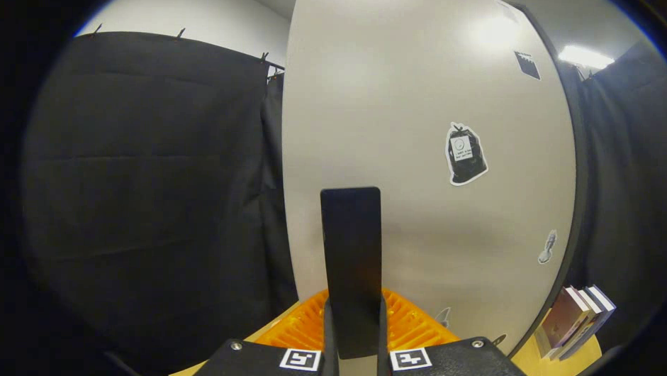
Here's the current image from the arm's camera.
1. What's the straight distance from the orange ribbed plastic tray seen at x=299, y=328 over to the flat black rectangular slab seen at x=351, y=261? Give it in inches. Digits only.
1.9
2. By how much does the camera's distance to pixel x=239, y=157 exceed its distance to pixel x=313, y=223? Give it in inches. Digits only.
40.0
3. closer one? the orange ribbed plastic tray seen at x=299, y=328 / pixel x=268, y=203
orange ribbed plastic tray seen at x=299, y=328
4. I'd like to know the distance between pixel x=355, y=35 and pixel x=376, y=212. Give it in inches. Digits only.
5.9
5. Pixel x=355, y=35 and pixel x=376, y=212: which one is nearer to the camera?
pixel x=376, y=212
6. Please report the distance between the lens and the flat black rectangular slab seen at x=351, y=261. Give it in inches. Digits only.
4.5
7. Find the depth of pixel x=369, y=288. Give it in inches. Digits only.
4.5
